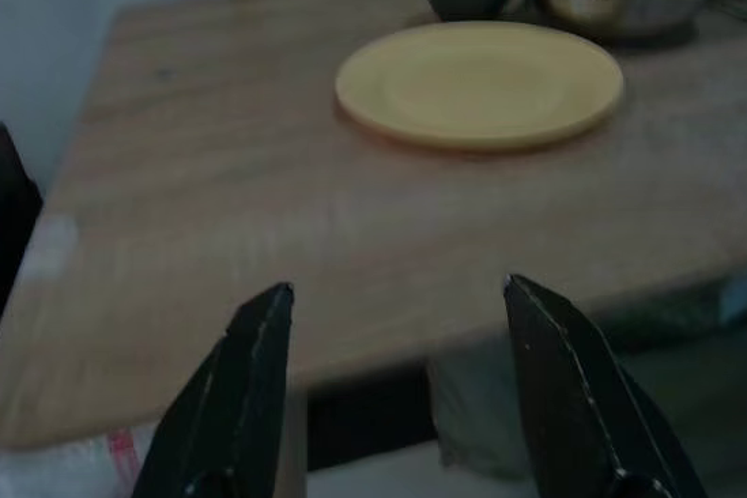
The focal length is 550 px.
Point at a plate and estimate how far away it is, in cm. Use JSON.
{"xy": [570, 83], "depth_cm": 41.3}
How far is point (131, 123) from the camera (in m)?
0.442
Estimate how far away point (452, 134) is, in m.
0.367
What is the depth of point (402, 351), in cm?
25.6
